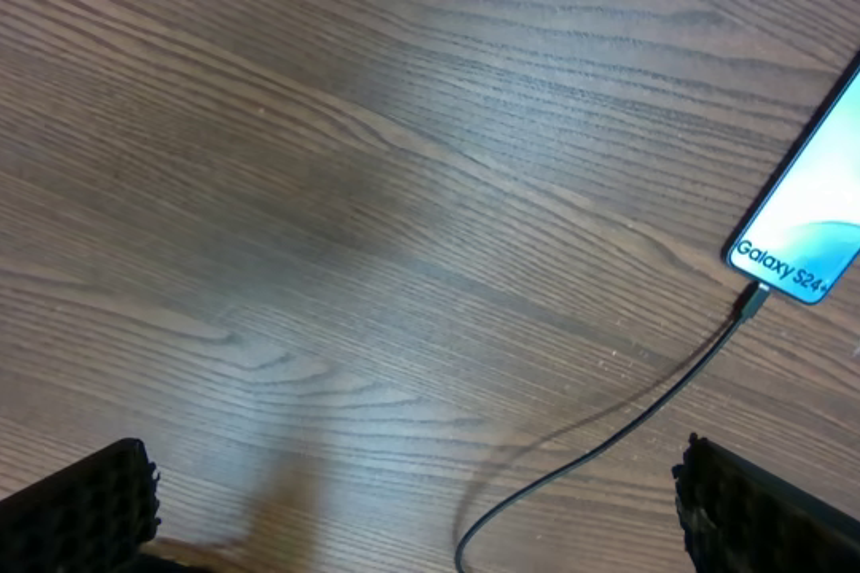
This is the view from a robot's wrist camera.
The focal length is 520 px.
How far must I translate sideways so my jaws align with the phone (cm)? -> 26.3 cm right
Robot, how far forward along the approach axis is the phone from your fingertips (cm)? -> 23.4 cm
